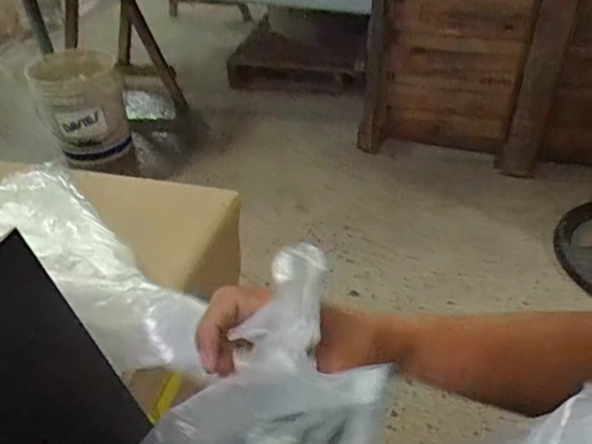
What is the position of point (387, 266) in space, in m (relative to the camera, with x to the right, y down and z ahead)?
(0.253, 0.124, 1.376)

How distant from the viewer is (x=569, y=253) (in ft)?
4.465

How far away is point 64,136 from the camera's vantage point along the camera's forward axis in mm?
1764

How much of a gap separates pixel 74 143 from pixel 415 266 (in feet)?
4.074

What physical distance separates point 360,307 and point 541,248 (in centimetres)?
54.3

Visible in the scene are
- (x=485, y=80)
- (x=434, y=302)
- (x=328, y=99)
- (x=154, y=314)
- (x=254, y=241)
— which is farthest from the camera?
(x=328, y=99)

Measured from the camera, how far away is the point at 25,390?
0.346 meters

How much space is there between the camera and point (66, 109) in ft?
5.516

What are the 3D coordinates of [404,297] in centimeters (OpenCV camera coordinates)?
(28.4, 19.9, 130.2)

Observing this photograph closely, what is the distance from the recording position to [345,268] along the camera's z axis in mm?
1364

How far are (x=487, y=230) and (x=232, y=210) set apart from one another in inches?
42.54

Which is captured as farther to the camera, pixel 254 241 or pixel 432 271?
pixel 254 241

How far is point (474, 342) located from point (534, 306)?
1.072 metres

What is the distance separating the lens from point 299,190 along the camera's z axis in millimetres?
1745

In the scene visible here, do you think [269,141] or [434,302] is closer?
[434,302]

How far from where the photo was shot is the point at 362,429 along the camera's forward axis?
0.161 metres

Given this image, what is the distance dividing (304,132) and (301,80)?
0.464m

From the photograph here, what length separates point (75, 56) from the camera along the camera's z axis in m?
1.785

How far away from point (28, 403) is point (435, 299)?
1095mm

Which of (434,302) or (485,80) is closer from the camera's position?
(434,302)

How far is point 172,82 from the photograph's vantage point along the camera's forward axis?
214.2cm

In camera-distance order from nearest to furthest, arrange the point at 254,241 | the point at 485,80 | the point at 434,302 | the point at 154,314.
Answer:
the point at 154,314, the point at 434,302, the point at 254,241, the point at 485,80

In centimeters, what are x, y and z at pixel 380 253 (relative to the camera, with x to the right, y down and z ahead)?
(24.1, 9.0, 141.7)
